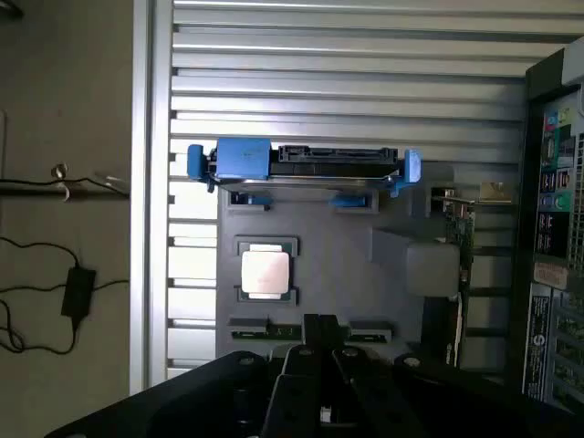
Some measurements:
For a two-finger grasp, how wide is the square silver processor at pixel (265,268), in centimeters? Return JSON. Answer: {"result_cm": 4.1}
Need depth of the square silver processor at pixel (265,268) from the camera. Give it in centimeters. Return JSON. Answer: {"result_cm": 32.0}
